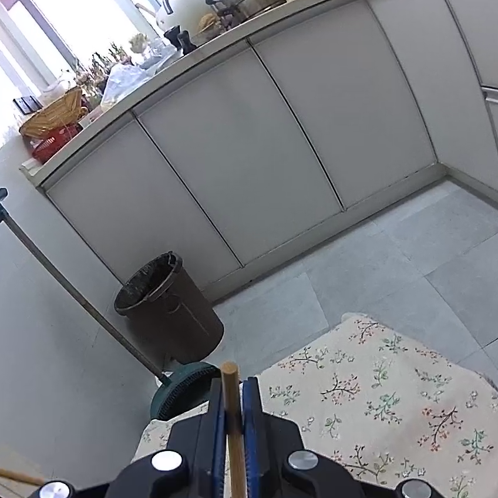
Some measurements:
Operator: Exceeds 10 centimeters in width: the dark waste bin at (161, 298)?
Robot: yes
Operator: I'd like the real length of the dark waste bin at (161, 298), please.
Robot: 37.5 centimeters
Operator: What distance separates the dark waste bin at (161, 298) from the camera?
Robot: 102.3 centimeters
